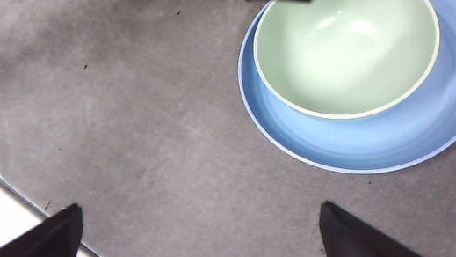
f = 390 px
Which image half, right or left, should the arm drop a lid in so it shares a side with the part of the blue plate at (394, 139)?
right

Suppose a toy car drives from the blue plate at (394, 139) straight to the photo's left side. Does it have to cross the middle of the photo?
yes

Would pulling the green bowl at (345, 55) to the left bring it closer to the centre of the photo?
yes

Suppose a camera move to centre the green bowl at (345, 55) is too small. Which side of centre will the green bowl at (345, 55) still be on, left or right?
right

